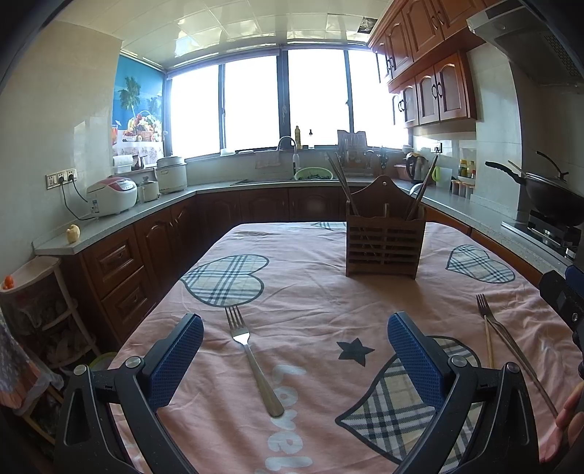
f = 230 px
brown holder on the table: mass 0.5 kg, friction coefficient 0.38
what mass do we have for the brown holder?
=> The brown holder's mass is 0.5 kg.
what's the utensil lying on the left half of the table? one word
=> fork
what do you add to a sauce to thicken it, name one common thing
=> cornstarch
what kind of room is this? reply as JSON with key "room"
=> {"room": "kitchen"}
Seen from the camera, which is farther off, the steel fork at pixel [252, 359] or the wooden utensil holder at pixel [383, 243]?
=> the wooden utensil holder
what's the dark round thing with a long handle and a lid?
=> a lidded pan
